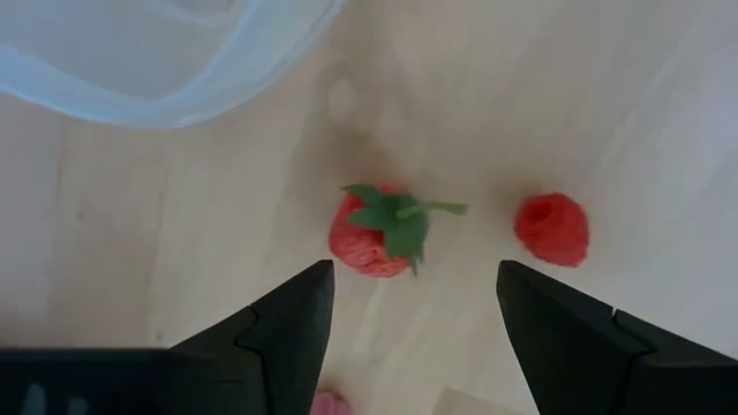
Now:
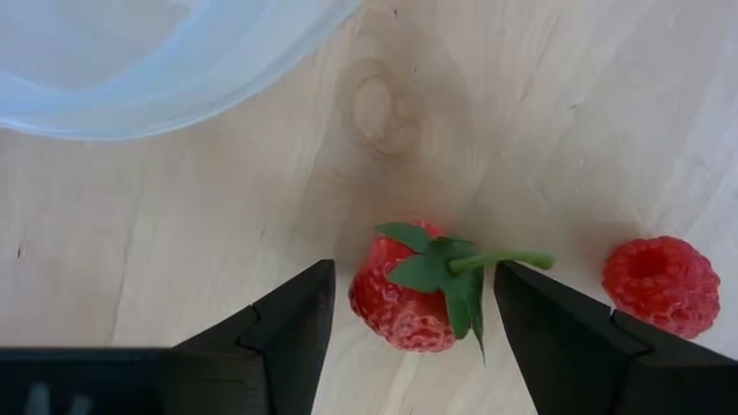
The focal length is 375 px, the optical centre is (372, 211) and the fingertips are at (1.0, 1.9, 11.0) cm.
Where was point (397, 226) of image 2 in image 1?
[359, 188]
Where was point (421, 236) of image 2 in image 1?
[376, 192]
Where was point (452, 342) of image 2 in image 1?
[400, 269]
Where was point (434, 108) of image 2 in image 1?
[387, 100]
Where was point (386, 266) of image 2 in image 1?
[350, 213]
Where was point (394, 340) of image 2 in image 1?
[356, 266]
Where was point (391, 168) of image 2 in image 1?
[357, 143]
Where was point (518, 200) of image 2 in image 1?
[451, 165]
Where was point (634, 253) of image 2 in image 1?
[532, 205]
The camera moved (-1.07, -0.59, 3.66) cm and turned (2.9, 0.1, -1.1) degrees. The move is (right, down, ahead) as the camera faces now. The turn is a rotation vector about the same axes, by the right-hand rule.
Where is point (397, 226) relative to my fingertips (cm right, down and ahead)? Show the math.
Match in image 1: (359, 188)
Lens distortion: small
Corrected for the turn = (359, 188) rotated by (-2.9, -0.1, 1.1) degrees = (359, 207)
Shift in x = 359 - 397 = -38 px
Pixels from centre = 359 - 372 = -13 px
Depth = (focal length * move right - pixels from centre * move ahead) / shift = (375 * (-1.07) - (-13) * 3.66) / (-38) = (-401.25 - (-47.58)) / (-38) = -353.67 / (-38) = 9.3 cm
Right of the camera = (x - centre x) * depth / focal length = (397 - 372) * 9.3 / 375 = 0.6 cm
Down from the camera = (y - centre y) * depth / focal length = (226 - 211) * 9.3 / 375 = 0.4 cm
Offset = (right, down, depth) - fingertips = (0.6, 0.4, 9.3) - (1.0, 1.9, 11.0) = (-0.4, -1.5, -1.7) cm
Between the fingers? no
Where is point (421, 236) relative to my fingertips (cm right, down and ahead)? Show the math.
Match in image 1: (376, 192)
Lens distortion: small
Corrected for the turn = (376, 192) rotated by (-2.9, -0.1, 1.1) degrees = (376, 211)
Shift in x = 376 - 421 = -45 px
Pixels from centre = 376 - 372 = 4 px
Depth = (focal length * move right - pixels from centre * move ahead) / shift = (375 * (-1.07) - 4 * 3.66) / (-45) = (-401.25 - 14.64) / (-45) = -415.89 / (-45) = 9.2 cm
Right of the camera = (x - centre x) * depth / focal length = (421 - 372) * 9.2 / 375 = 1.2 cm
Down from the camera = (y - centre y) * depth / focal length = (236 - 211) * 9.2 / 375 = 0.6 cm
Offset = (right, down, depth) - fingertips = (1.2, 0.6, 9.2) - (1.0, 1.9, 11.0) = (0.2, -1.3, -1.8) cm
Between the fingers? maybe
